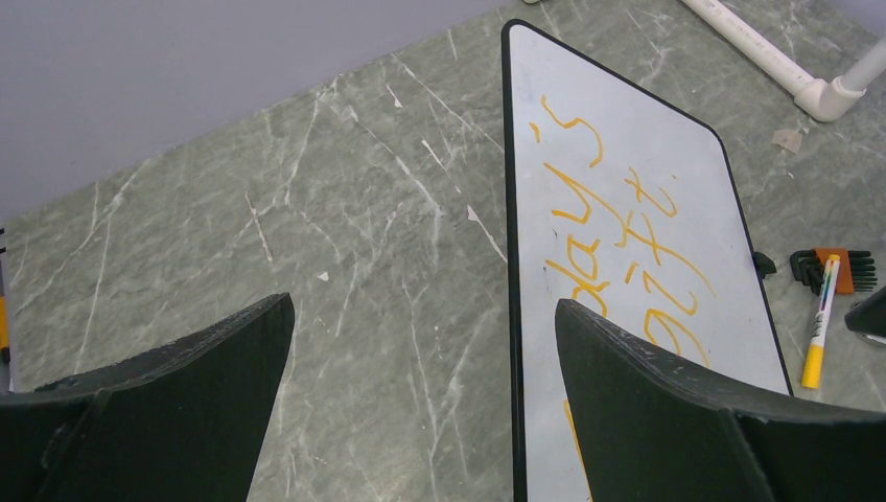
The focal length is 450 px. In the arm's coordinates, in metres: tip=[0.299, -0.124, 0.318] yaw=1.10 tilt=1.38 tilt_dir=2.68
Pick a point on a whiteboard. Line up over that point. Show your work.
Whiteboard: at (629, 241)
Spot straight below the gripper: (454, 428)
Gap right in the picture ≈ 0.141 m
Gap up in the picture ≈ 0.120 m
Picture right, in the arm's axes = (cos(yaw), sin(yaw)) = (cos(1.10), sin(1.10)) = (0.454, 0.891)
Picture up, in the arm's axes = (-sin(yaw), cos(yaw)) = (-0.891, 0.454)
Move = gap right · picture right + gap up · picture up = 0.141 · (0.454, 0.891) + 0.120 · (-0.891, 0.454) = (-0.043, 0.180) m
New position = tip + move = (0.299, -0.124) + (-0.043, 0.180) = (0.256, 0.056) m
Length of the move = √((-0.043)² + 0.180²) = 0.185 m
Lined up before the move (within 0.02 m)? 0.185 ≥ 0.02, so no
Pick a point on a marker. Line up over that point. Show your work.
Marker: at (810, 382)
Spot straight below the gripper: (454, 428)
Gap right in the picture ≈ 0.325 m
Gap up in the picture ≈ 0.038 m
Picture right, in the arm's axes = (cos(yaw), sin(yaw)) = (cos(1.10), sin(1.10)) = (0.454, 0.891)
Picture up, in the arm's axes = (-sin(yaw), cos(yaw)) = (-0.891, 0.454)
Move = gap right · picture right + gap up · picture up = 0.325 · (0.454, 0.891) + 0.038 · (-0.891, 0.454) = (0.114, 0.307) m
New position = tip + move = (0.299, -0.124) + (0.114, 0.307) = (0.413, 0.183) m
Length of the move = √(0.114² + 0.307²) = 0.327 m
Lined up before the move (within 0.02 m)? 0.327 ≥ 0.02, so no
